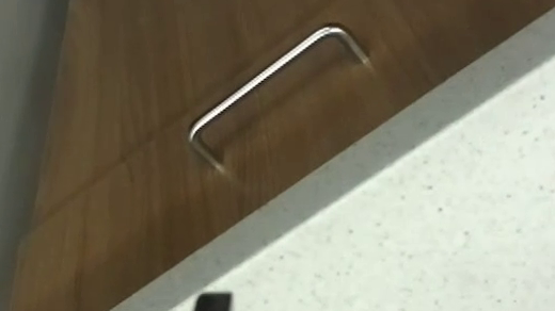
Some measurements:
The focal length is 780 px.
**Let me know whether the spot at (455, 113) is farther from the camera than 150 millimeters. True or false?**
True

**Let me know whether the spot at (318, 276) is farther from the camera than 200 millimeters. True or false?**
True

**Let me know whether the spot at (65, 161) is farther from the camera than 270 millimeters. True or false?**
True

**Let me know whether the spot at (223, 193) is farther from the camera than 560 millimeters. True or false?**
False

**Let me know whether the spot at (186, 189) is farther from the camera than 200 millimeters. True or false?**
True

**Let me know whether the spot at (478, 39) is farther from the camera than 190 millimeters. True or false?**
True

